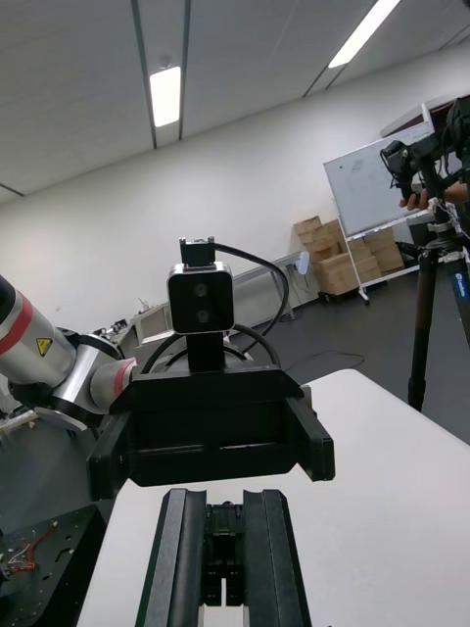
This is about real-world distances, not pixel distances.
How far from point (50, 274) is point (151, 515)? 4.42 m.
Which sits further from the lens, point (50, 274) or point (151, 515)? Point (50, 274).
Say which is more distant from the camera: point (287, 478) or point (235, 201). Point (235, 201).
